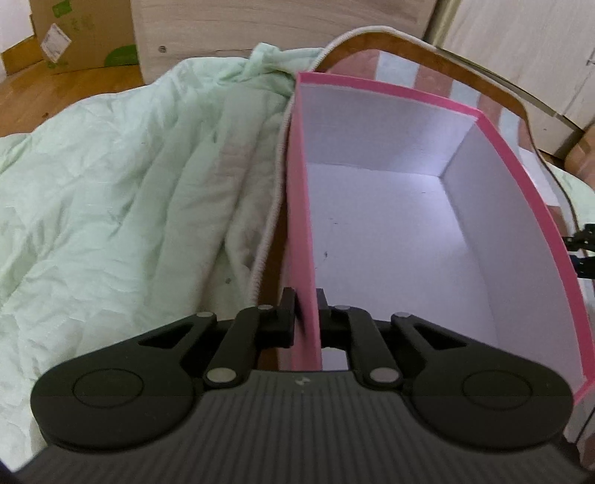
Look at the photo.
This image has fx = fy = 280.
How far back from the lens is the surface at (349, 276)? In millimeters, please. 233 mm.
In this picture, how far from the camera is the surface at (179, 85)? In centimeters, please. 30.1 cm.
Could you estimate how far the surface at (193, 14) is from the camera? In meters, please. 0.284 m.
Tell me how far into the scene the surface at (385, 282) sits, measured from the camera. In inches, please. 9.3 in.
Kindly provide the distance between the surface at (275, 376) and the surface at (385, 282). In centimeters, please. 19.2 cm.
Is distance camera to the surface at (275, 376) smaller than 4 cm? No.
